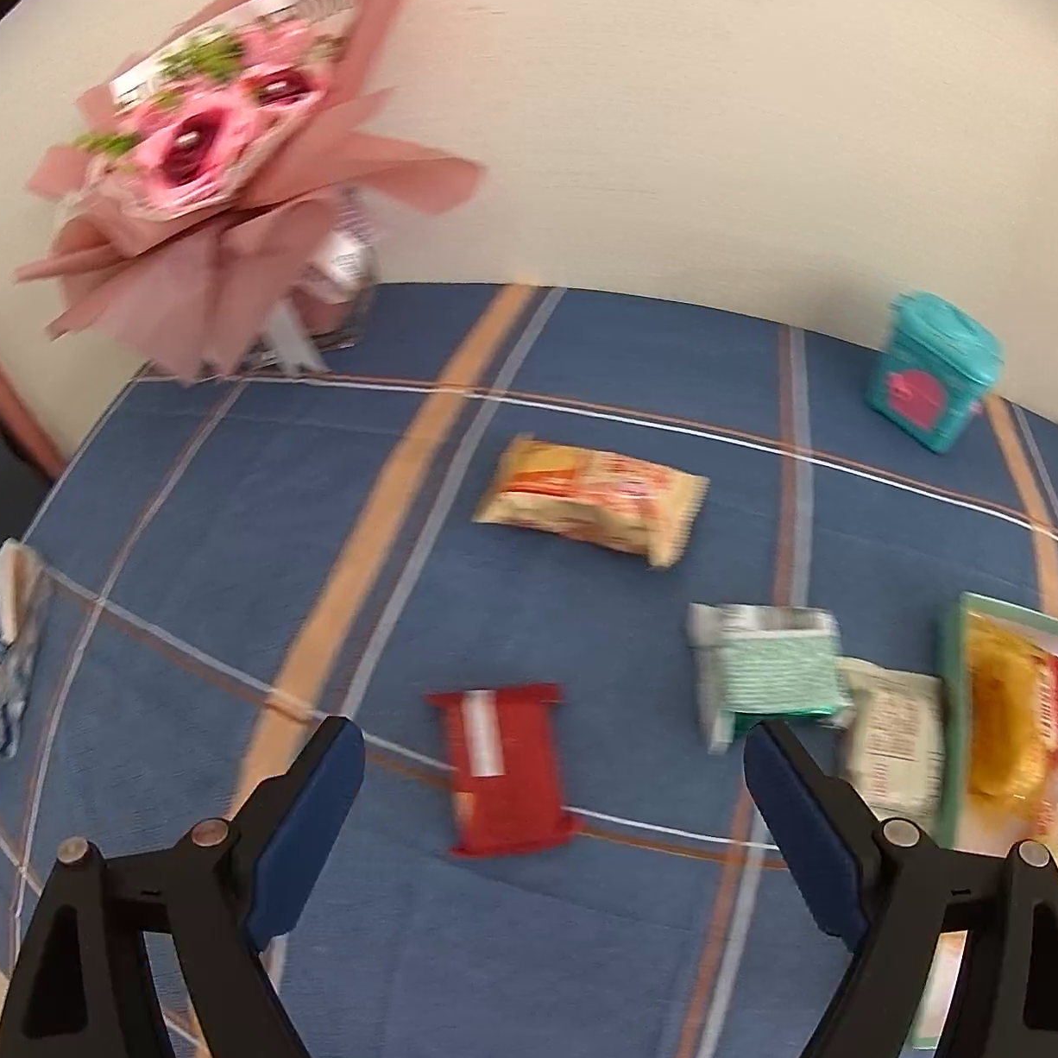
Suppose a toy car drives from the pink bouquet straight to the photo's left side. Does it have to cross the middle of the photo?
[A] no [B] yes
[A]
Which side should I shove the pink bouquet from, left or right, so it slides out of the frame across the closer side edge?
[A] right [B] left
[A]
